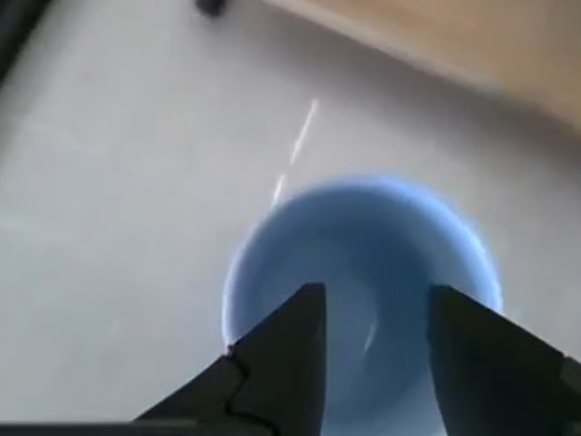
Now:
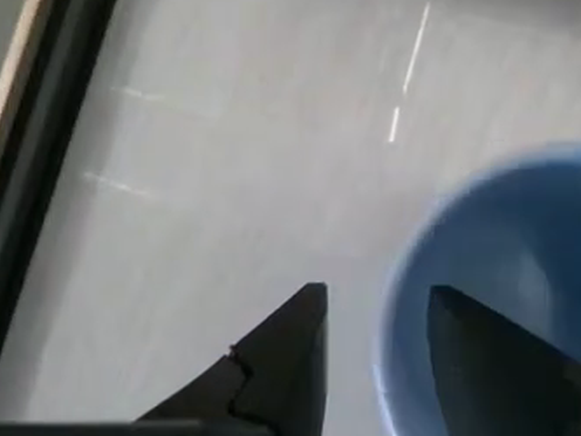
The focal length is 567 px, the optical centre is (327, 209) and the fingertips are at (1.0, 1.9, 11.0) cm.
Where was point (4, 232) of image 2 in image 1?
out of view
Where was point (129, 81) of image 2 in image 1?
[30, 111]
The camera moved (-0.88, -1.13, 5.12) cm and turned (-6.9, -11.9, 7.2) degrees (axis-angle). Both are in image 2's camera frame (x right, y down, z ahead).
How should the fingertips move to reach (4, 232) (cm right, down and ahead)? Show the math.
Same point in image 1: out of view, so can't triangulate
Depth by eye ≈ 23.7 cm
Right of the camera = (x - centre x) × depth / focal length = (4 - 327) × 23.7 / 567 = -13.5 cm
Down from the camera = (y - centre y) × depth / focal length = (232 - 209) × 23.7 / 567 = 1.0 cm
From the fingertips = (right, down, depth) - fingertips = (-13.5, 1.0, 23.7) - (1.0, 1.9, 11.0) = (-14.5, -0.9, 12.7) cm
Between the fingers? no
